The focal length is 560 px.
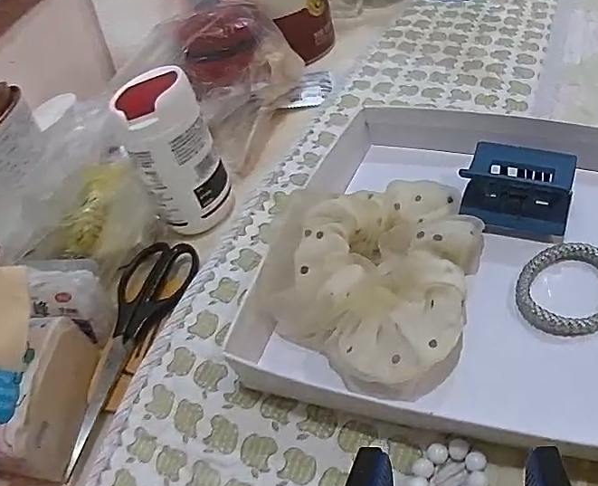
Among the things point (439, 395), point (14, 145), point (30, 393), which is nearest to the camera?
point (439, 395)

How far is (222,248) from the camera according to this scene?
0.367 meters

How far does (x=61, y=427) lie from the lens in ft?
0.964

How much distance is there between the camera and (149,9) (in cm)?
44.6

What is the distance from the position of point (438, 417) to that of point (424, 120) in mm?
222

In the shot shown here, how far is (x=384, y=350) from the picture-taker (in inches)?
10.03

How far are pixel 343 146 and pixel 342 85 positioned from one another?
5.15 inches

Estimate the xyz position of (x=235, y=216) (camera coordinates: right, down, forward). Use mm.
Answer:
(-44, -19, 387)

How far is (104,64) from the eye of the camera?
486mm

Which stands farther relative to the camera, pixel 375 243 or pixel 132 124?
pixel 132 124

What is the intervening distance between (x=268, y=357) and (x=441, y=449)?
0.109 meters

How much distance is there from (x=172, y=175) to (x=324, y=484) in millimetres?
213

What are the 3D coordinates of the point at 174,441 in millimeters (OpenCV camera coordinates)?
(-71, 100, 279)

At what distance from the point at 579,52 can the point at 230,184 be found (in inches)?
12.95

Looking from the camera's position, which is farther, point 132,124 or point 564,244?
point 132,124

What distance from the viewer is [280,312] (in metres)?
0.294

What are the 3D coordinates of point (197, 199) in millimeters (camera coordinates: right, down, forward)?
(-69, -30, 373)

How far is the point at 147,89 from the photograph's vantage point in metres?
0.339

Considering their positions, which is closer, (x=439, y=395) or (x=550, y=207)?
(x=439, y=395)

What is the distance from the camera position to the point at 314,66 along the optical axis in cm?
52.9

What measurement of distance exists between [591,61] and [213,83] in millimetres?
325

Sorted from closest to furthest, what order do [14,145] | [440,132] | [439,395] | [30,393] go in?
[439,395]
[30,393]
[14,145]
[440,132]

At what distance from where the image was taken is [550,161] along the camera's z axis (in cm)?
30.7
